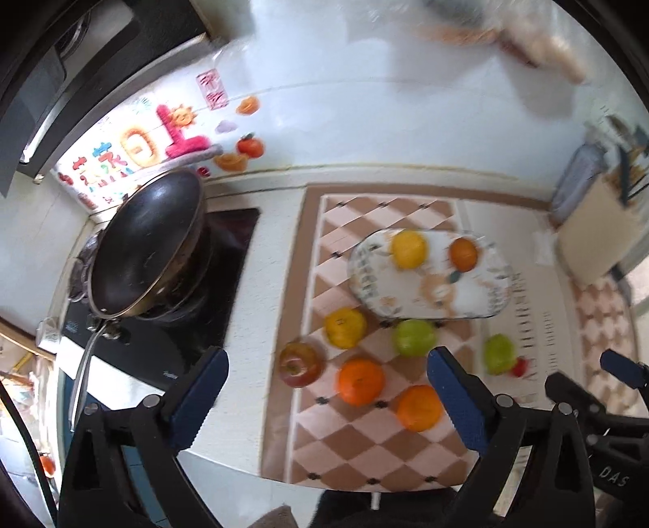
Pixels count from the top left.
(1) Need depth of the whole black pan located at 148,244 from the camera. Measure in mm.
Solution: 427
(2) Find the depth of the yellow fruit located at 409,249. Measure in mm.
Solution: 347
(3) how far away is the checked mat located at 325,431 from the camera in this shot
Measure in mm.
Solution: 300
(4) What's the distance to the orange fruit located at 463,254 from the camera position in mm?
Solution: 339
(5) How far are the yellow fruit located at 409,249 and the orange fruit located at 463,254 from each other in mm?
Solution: 91
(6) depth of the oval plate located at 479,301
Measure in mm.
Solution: 345
